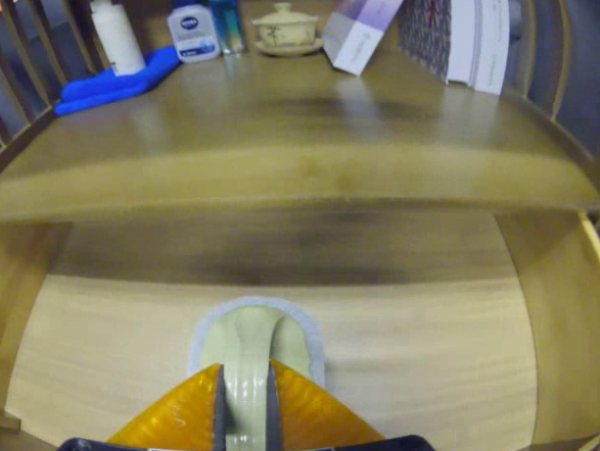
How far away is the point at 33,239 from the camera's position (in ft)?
0.79

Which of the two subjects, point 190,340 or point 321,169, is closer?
point 321,169

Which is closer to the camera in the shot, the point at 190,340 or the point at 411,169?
the point at 411,169

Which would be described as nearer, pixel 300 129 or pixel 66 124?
pixel 300 129

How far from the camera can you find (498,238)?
11.37 inches

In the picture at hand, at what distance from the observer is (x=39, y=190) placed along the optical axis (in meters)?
0.18

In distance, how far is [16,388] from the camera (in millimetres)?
165

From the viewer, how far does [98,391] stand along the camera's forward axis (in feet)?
0.60

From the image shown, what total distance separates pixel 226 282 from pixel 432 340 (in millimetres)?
182

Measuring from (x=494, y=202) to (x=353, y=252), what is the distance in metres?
0.14

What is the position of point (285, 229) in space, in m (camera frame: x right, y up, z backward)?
(-0.014, -0.005, -0.298)

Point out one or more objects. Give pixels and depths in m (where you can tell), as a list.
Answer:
- white pump bottle [115,28]: 0.268 m
- box [374,0]
- countertop [297,148]: 0.189 m
- blue cloth [115,86]: 0.276 m
- slim teal bottle [226,16]: 0.308 m
- saucer [288,51]: 0.323 m

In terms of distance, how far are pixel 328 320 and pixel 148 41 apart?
48.3 cm

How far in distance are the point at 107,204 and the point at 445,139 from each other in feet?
0.75

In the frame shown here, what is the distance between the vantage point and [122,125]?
233 millimetres

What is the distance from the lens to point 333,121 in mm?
213

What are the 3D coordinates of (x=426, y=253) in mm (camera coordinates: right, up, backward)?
(119, -28, -277)

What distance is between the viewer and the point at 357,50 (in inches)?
10.38
